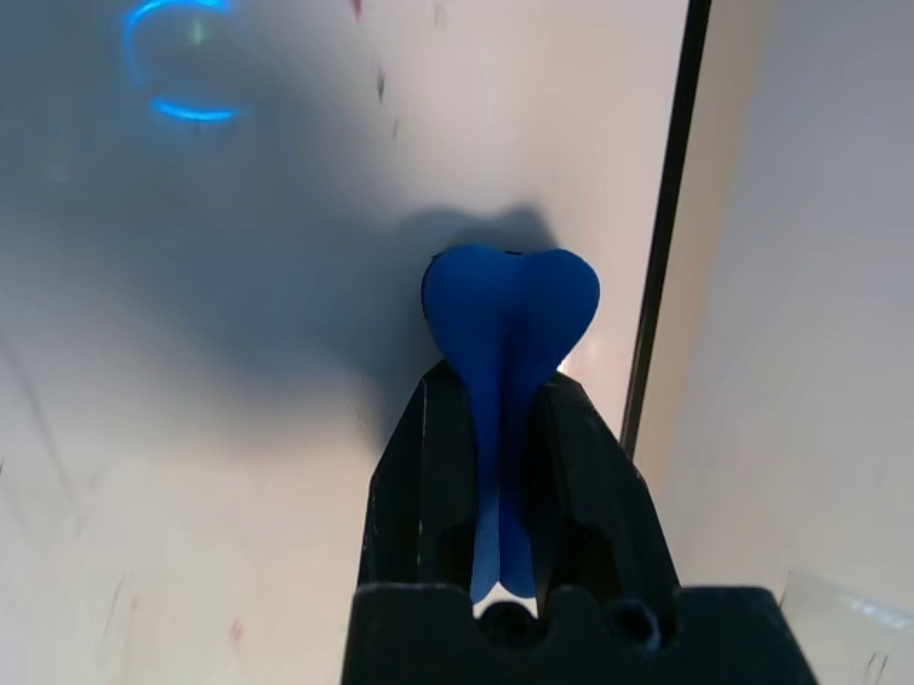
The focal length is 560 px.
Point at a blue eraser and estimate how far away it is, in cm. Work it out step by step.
Pixel: (513, 306)
Edge pixels: (510, 253), (510, 588)
Size in the image = 588 - 253 = 335 px
True size ≈ 6.7 cm
Depth = focal length × true size / size in the image = 560 × 6.7 / 335 = 11.2 cm
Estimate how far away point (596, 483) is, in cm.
8.4
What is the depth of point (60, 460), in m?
0.101
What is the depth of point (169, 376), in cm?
10.6
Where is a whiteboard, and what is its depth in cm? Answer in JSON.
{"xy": [216, 358], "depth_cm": 10.9}
